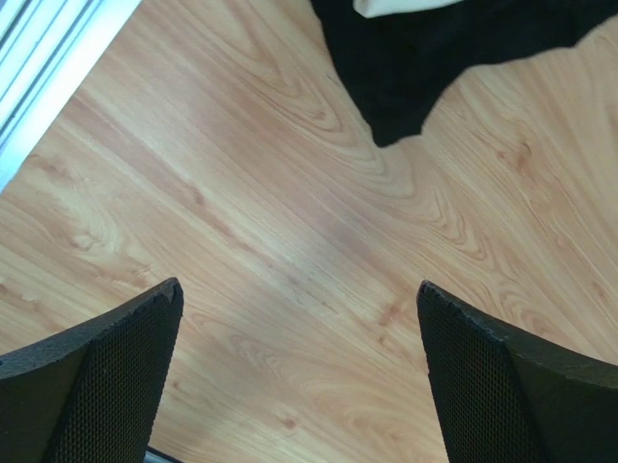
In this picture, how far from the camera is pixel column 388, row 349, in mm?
424
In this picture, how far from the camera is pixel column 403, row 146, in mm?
335
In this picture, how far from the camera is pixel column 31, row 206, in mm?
316
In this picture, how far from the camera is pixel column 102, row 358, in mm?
89
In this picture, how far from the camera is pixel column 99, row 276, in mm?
349
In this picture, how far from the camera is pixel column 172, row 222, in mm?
337
